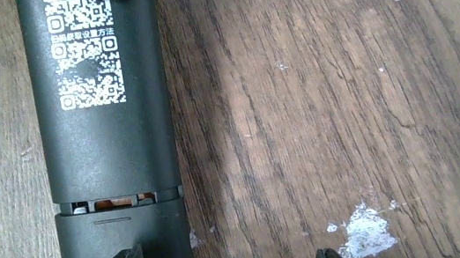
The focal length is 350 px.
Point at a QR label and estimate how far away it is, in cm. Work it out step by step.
Pixel: (78, 20)
Edges: (51, 49), (116, 39)
Apparent span = sqrt((116 - 51)^2 + (49 - 39)^2) = 66 px
Real span ≈ 1.8 cm
Depth = focal length * real span / apparent span = 350 * 1.8 / 66 = 9.5 cm
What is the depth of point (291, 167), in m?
0.12
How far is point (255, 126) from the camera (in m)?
0.12
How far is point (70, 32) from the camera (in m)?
0.10
